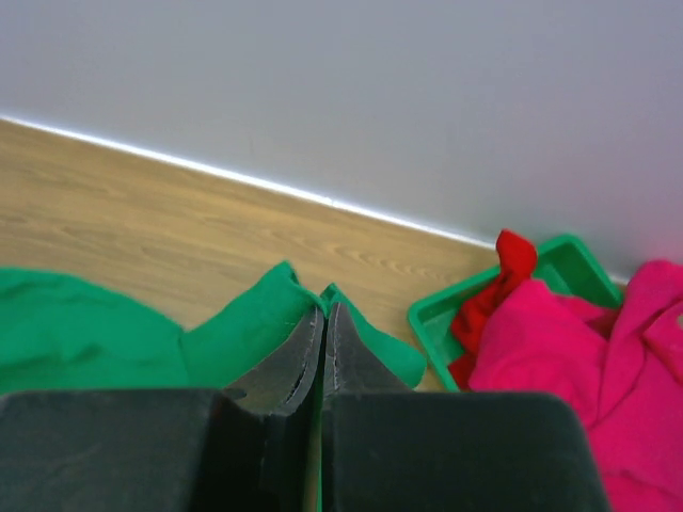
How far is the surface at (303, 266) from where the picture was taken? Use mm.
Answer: Looks like 565 mm.
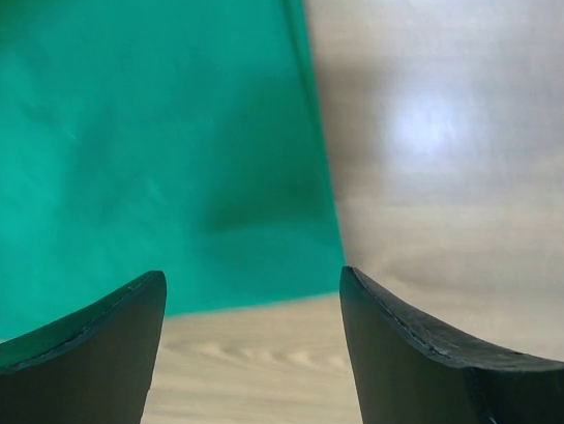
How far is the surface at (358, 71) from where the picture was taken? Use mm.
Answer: Looks like 148 mm.
